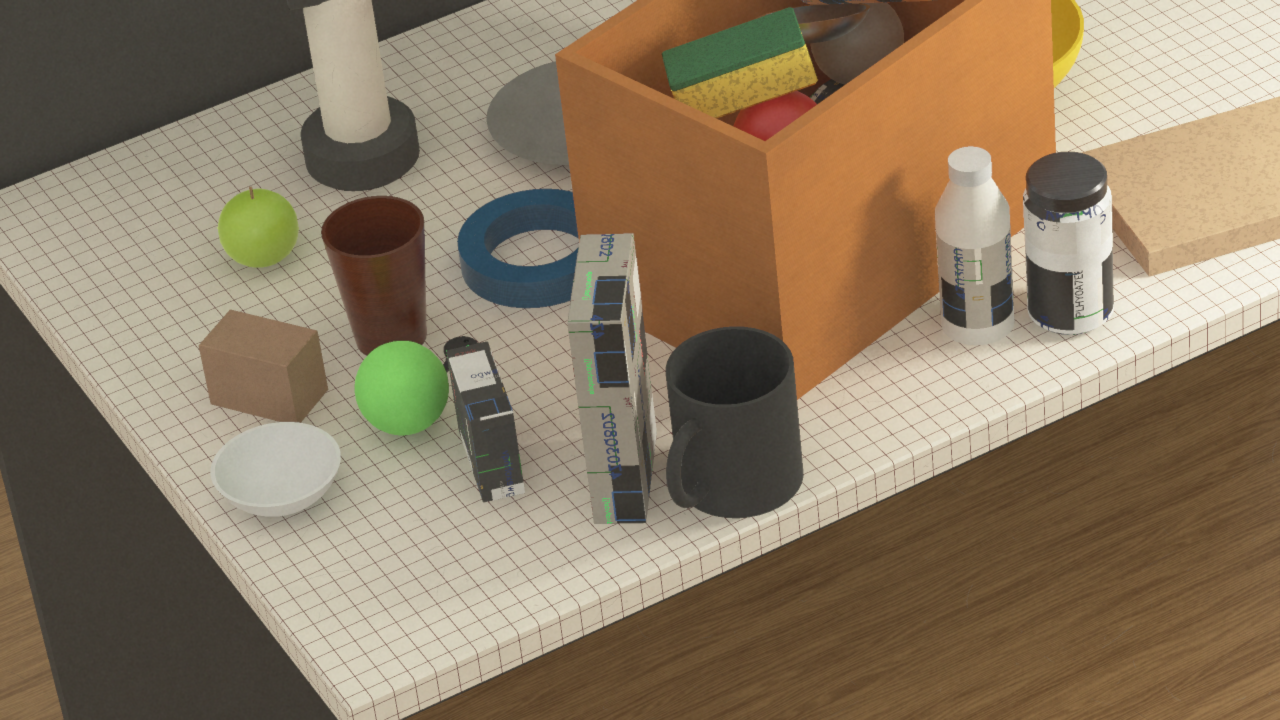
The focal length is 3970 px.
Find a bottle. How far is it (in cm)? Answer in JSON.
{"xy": [974, 252], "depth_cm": 278.4}
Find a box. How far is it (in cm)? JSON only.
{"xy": [612, 378], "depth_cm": 263.9}
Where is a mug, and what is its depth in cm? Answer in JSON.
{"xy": [733, 423], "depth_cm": 266.1}
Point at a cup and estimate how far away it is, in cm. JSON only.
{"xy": [379, 269], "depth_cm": 282.3}
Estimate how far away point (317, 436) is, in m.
2.79
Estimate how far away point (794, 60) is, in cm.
277.7
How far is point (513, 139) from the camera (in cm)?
306.7
